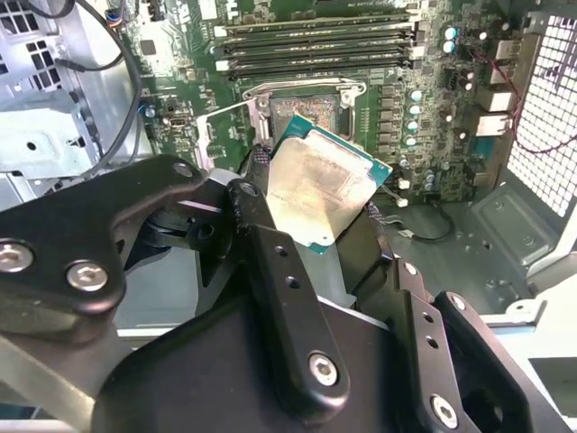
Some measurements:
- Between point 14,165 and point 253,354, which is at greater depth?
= point 14,165
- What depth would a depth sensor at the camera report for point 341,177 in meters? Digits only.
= 0.138
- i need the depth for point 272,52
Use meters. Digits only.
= 0.279
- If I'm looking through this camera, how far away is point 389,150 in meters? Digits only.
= 0.321
